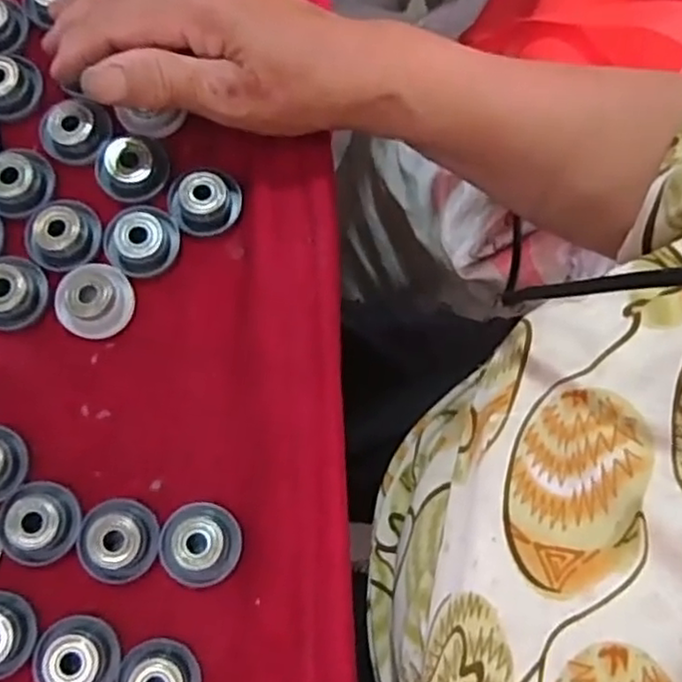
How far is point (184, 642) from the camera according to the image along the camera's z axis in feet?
0.90

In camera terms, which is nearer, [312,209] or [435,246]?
[312,209]

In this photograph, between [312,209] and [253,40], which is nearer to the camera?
[253,40]

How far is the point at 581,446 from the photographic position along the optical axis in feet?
0.78

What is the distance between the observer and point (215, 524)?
0.28 meters

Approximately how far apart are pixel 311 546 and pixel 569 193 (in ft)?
0.69

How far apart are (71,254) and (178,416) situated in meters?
0.09

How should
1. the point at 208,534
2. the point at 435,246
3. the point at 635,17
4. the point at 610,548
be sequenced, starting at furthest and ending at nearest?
the point at 435,246, the point at 635,17, the point at 208,534, the point at 610,548

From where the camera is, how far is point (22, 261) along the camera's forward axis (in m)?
0.31

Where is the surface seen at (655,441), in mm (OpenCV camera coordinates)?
(103, 33, 221)

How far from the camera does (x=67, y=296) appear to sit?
29.7 cm

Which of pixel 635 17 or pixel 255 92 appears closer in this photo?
pixel 255 92

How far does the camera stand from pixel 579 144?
328 mm

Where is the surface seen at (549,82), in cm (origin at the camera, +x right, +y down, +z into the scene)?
(10.1, -12.4, 33.3)

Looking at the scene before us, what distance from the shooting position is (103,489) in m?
0.29

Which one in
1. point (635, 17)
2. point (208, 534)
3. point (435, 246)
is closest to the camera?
point (208, 534)

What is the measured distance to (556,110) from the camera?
32.5 cm

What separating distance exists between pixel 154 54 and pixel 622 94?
0.723 feet

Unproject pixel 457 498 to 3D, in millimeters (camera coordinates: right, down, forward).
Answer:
(50, 68, 289)

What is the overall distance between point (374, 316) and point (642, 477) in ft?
1.13

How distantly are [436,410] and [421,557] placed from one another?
147mm

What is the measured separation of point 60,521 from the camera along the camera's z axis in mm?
281

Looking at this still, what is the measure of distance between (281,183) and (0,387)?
0.16m
